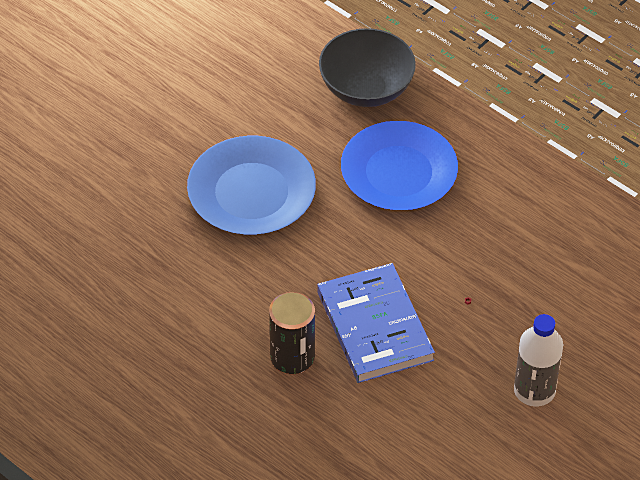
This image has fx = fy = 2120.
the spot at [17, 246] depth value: 3.28 m
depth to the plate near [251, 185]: 3.35 m
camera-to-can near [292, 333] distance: 3.05 m
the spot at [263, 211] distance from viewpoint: 3.32 m
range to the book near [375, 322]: 3.16 m
